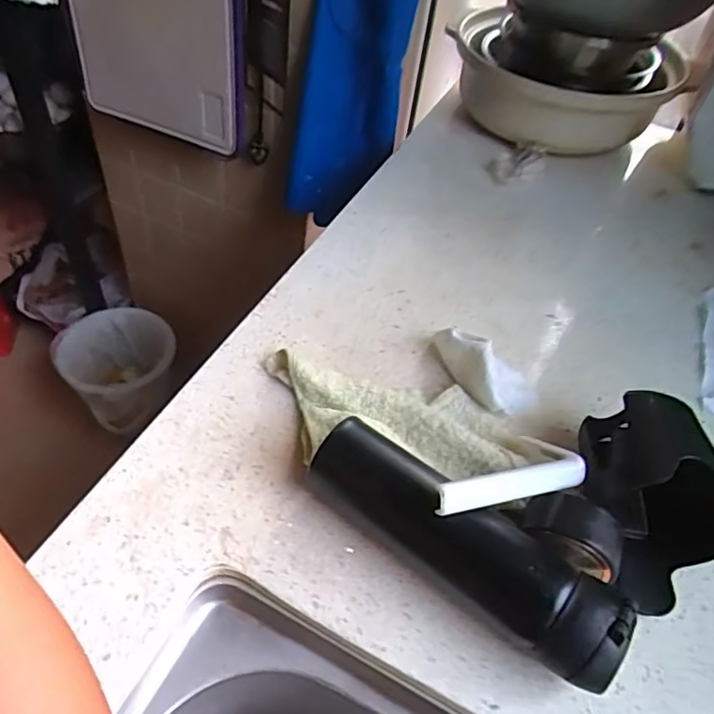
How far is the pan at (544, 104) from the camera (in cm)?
79.4
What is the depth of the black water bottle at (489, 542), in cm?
39.2
